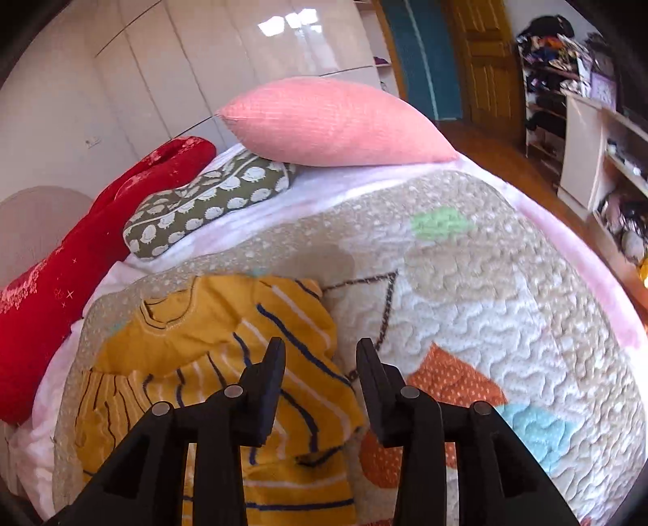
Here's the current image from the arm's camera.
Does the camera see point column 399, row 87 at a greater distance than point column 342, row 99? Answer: yes
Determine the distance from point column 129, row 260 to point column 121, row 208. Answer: Around 20.0 cm.
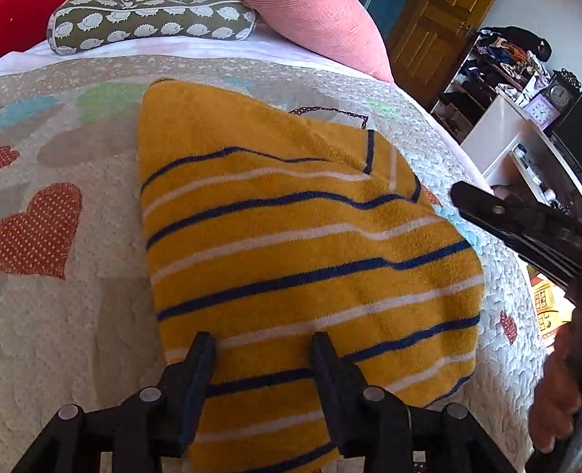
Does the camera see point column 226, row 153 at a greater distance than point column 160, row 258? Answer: yes
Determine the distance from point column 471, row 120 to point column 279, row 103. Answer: Around 195.1 cm.
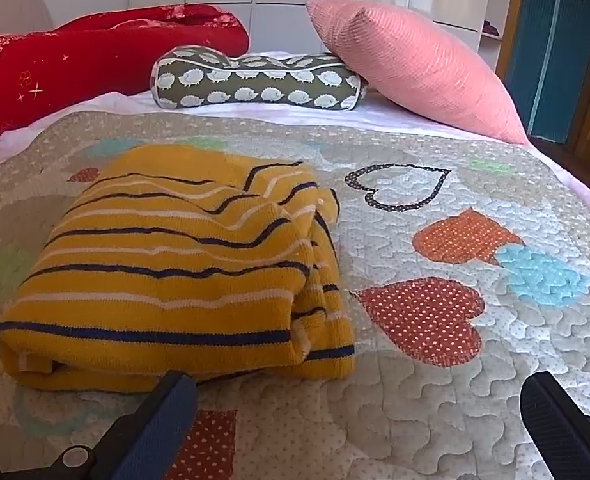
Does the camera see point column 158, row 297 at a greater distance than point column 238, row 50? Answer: no
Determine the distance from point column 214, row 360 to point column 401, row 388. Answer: Around 10.6 cm.
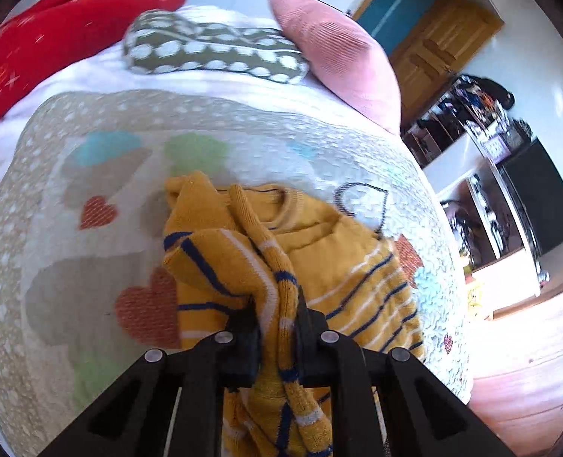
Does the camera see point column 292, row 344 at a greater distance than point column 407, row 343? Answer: no
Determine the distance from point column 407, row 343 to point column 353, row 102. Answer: Around 52.4 cm.
